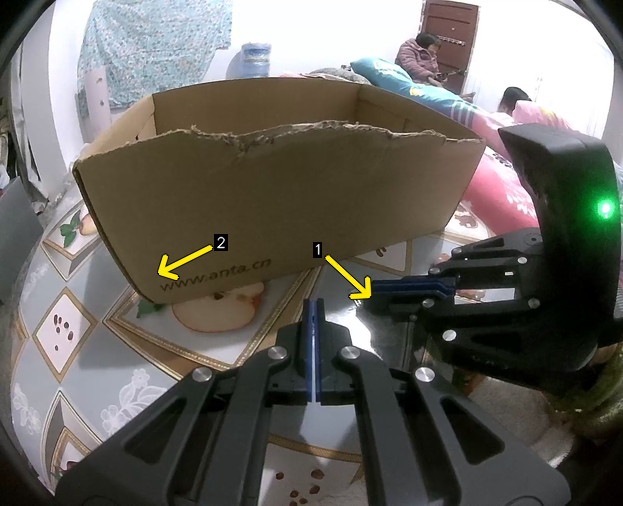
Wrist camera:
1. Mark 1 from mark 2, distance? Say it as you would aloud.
Five inches
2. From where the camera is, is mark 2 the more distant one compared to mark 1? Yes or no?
No
